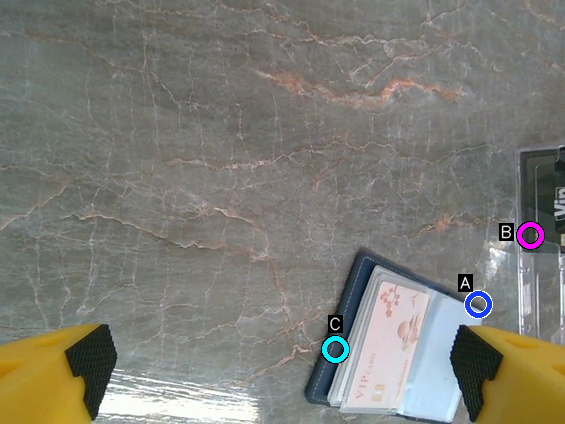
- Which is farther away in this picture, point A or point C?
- Point A.
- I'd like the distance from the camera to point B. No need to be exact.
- 32 cm.
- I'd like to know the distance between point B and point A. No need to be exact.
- 8 cm.
